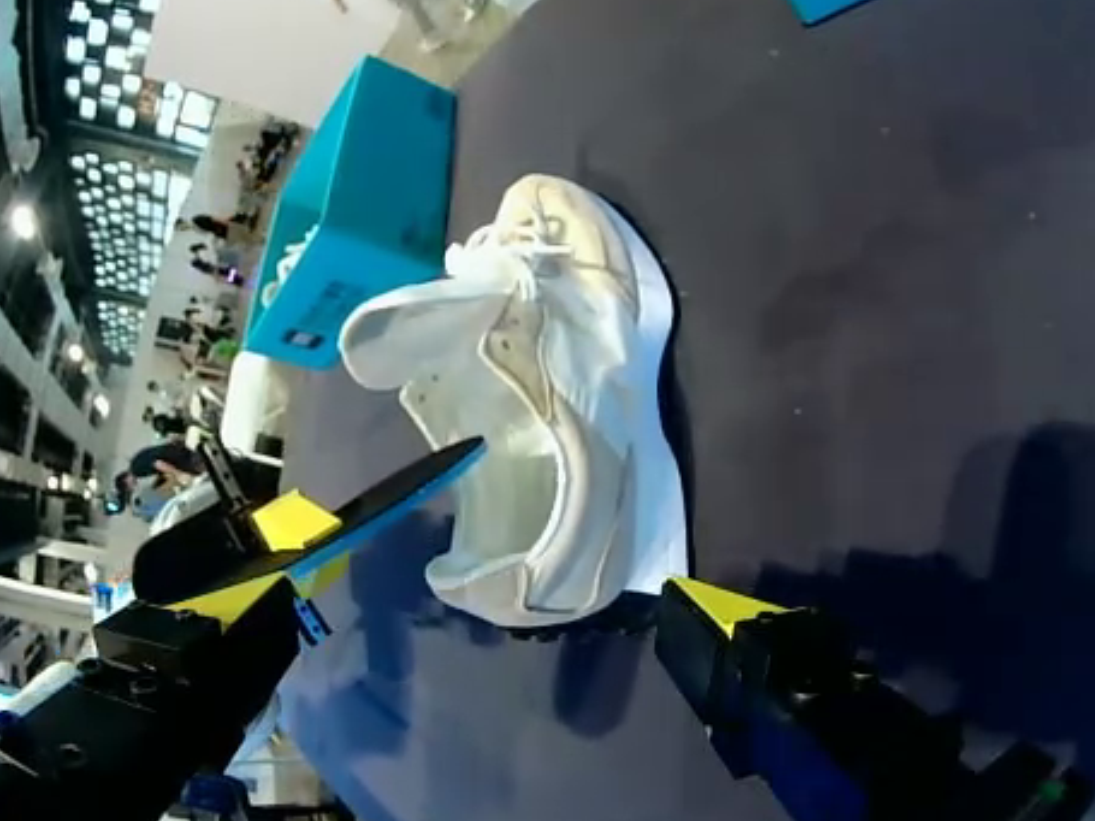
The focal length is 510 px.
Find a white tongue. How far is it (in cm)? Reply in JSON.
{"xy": [410, 331], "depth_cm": 22.1}
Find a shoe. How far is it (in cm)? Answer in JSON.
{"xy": [528, 350], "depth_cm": 22.0}
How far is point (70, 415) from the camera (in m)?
5.989
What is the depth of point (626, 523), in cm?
22.2
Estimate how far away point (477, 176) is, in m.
0.498
